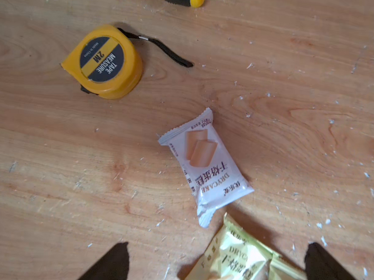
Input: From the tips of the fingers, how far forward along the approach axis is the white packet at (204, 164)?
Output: about 84 millimeters
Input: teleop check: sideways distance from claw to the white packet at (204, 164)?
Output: left 7 millimeters
